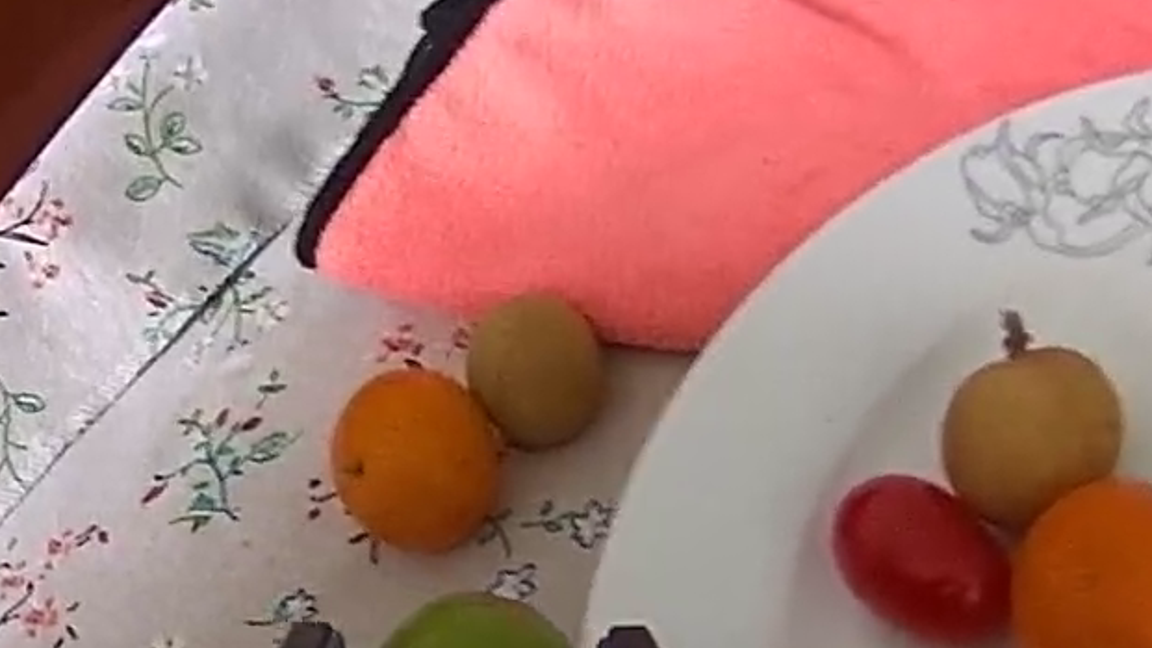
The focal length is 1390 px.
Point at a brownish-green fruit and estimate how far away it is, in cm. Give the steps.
Location: (533, 368)
Edge pixels: (503, 300), (572, 440)
Size in the image = sqrt((572 - 503)^2 + (440 - 300)^2) = 156 px
Real size: about 3.0 cm
Depth = focal length * real size / size in the image = 1390 * 3.0 / 156 = 26.7 cm
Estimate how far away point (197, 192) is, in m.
0.37
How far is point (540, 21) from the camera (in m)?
0.30
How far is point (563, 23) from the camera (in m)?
0.30
